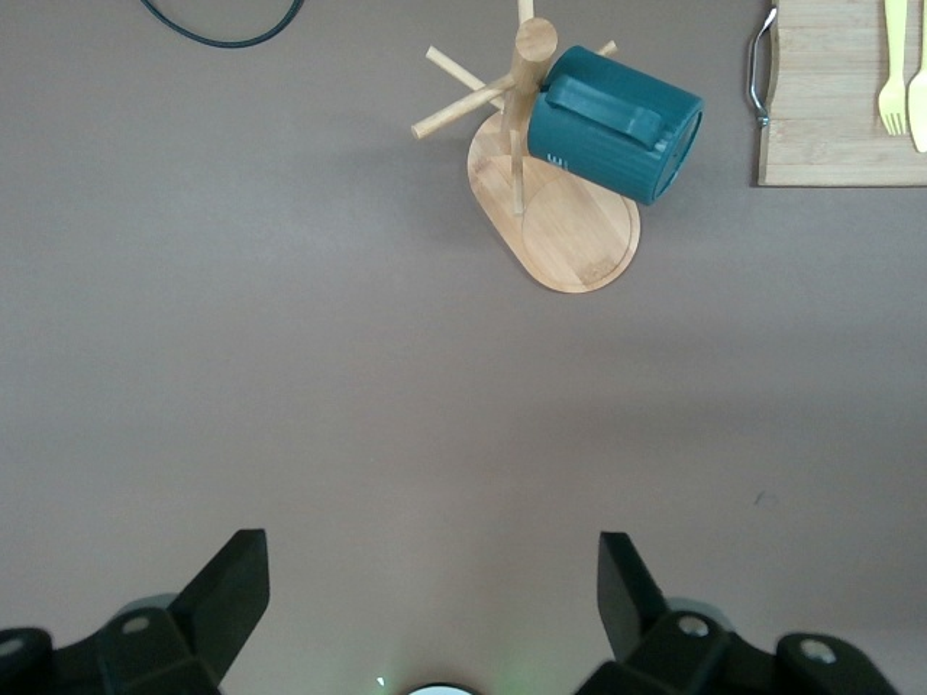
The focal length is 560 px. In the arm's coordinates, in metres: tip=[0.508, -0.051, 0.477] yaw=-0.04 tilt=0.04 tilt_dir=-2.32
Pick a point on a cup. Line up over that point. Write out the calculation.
Cup: at (617, 123)
Spot straight below the gripper: (469, 359)
Gap right in the image ≈ 0.102 m
Gap up in the image ≈ 0.182 m
Image right, in the arm's axes = (cos(yaw), sin(yaw)) = (cos(-0.04), sin(-0.04)) = (0.999, -0.040)
Image up, in the arm's axes = (-sin(yaw), cos(yaw)) = (0.040, 0.999)
Move = gap right × image right + gap up × image up = 0.102 × (0.999, -0.040) + 0.182 × (0.040, 0.999) = (0.109, 0.178) m
Target = tip + move = (0.508, -0.051) + (0.109, 0.178) = (0.617, 0.127) m
Length of the move = √(0.109² + 0.178²) = 0.209 m
Lined up to begin with (within 0.02 m)? 0.209 ≥ 0.02, so no
